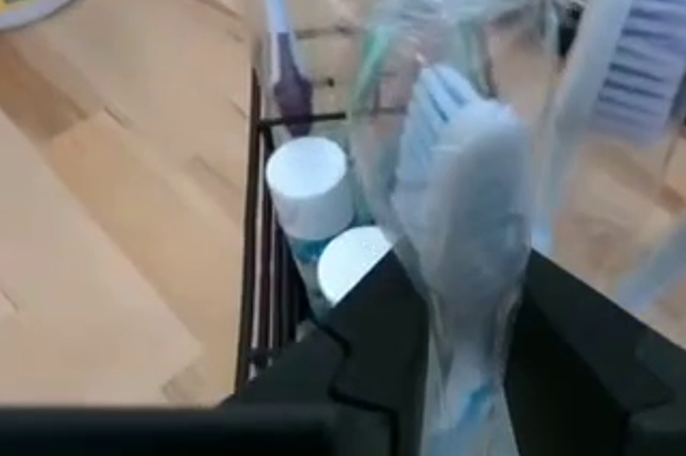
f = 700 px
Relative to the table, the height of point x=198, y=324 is 0.0 centimeters.
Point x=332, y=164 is 10.4 centimeters above the table.
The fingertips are 15.5 centimeters off the table.
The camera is 25.0 centimeters above the table.
